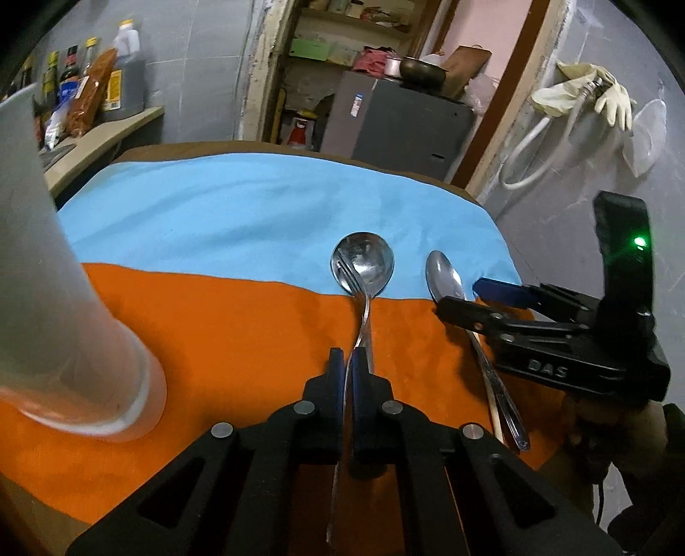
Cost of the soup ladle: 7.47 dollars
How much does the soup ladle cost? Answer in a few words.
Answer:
7.47 dollars
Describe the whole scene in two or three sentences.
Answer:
A gripper reaches over a table spread with blue and orange cloth, where metal utensils lie beside a large whitish container. A second black gripper with a green light comes in from the right. Behind the table are bottles on a counter, a doorway with a dark grey cabinet, and gloves hanging on a grey wall.
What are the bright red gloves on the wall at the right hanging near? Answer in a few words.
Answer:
The gloves are off-white, near a pale hose.
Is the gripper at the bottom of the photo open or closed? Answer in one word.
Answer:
Closed
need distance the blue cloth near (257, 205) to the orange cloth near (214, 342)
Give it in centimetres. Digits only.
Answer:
10.9
